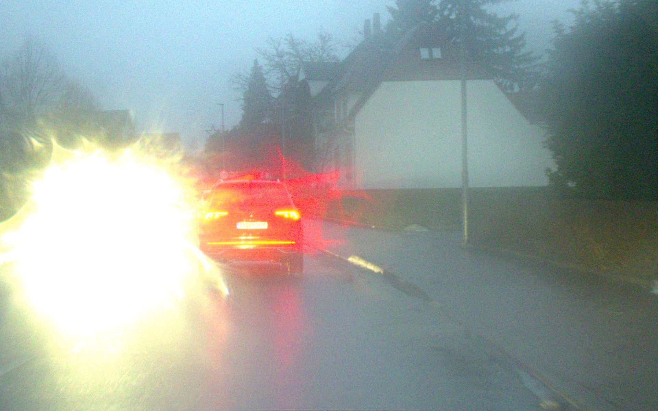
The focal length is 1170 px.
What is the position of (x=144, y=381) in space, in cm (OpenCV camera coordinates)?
(-145, 142, 933)

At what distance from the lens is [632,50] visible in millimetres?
16024

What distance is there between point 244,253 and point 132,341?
7.25 metres

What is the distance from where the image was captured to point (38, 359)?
10.6m

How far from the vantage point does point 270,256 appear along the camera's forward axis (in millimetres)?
19139

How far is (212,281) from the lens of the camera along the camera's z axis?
19.2 meters

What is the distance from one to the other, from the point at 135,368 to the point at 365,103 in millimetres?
54205

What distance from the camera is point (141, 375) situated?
9655 mm

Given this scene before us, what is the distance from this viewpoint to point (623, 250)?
52.8 ft

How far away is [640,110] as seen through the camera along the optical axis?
609 inches

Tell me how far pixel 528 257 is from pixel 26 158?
1546 inches

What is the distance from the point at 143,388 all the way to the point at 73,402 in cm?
64

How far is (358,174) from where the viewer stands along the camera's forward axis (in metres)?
62.3

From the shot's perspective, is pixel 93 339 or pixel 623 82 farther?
pixel 623 82

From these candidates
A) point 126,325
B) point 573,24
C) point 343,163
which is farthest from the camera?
point 343,163

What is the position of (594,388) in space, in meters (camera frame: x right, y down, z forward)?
(1.99, 1.38, 8.74)

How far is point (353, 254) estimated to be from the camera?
19.3 metres

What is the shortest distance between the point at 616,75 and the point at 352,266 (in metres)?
5.64

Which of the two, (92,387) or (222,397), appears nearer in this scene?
(222,397)

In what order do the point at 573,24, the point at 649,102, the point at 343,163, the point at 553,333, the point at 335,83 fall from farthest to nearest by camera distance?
the point at 335,83
the point at 343,163
the point at 573,24
the point at 649,102
the point at 553,333

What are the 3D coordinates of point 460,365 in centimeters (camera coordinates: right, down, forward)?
(117, 143, 1029)

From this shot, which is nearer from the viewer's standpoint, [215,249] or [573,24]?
[573,24]

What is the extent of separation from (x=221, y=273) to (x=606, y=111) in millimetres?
6750
